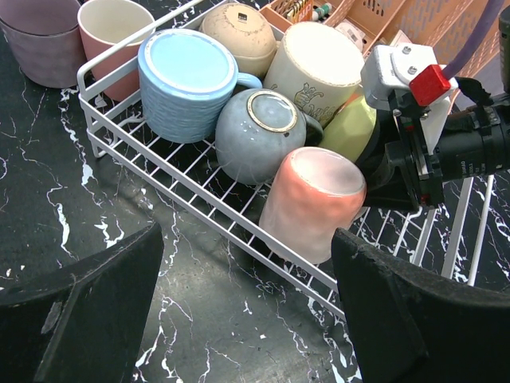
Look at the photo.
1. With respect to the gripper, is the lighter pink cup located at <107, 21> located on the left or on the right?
Left.
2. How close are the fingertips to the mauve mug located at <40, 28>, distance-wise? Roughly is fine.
Approx. 42 centimetres.
